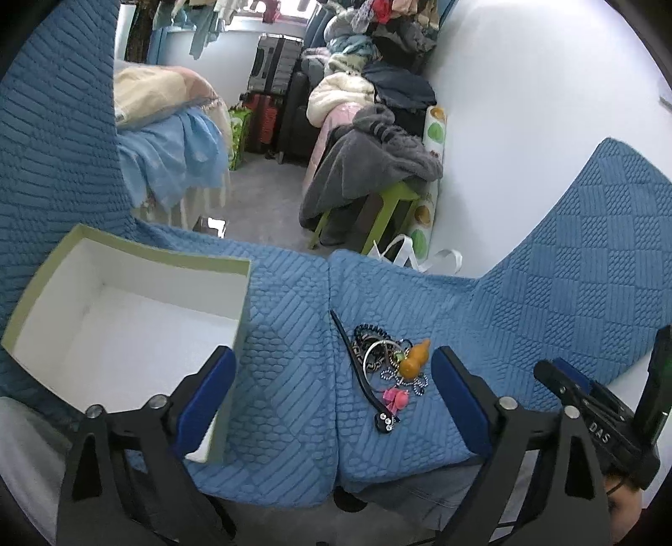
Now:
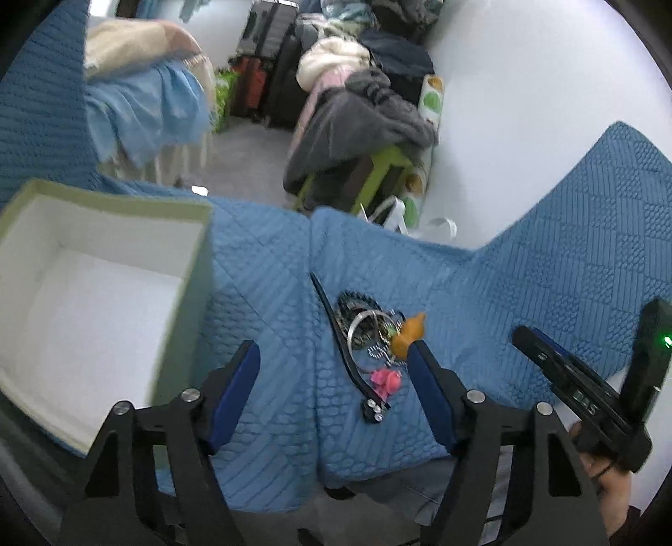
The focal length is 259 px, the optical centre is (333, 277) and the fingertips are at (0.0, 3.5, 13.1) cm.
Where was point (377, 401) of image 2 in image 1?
[388, 414]
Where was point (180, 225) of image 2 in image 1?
[224, 276]
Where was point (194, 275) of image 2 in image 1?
[242, 318]
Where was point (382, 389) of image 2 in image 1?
[392, 405]
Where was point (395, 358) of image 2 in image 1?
[404, 379]
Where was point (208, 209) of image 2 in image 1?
[249, 263]
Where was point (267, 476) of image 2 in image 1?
[297, 477]
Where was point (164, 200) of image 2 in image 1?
[208, 254]
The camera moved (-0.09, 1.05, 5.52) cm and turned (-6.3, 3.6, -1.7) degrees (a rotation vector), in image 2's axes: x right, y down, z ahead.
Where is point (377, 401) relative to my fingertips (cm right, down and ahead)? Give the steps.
Same point in image 1: (388, 414)
Lens distortion: too large to triangulate
Depth ≈ 22.9 cm
Right of the camera ≈ 4.3 cm
Down from the camera ≈ 12.1 cm
From the fingertips = (right, down, depth) - fingertips = (4.3, 12.1, 22.9) - (0.0, 3.5, 13.1) = (4.3, 8.6, 9.8) cm
Would closing now pinch that exact spot? no
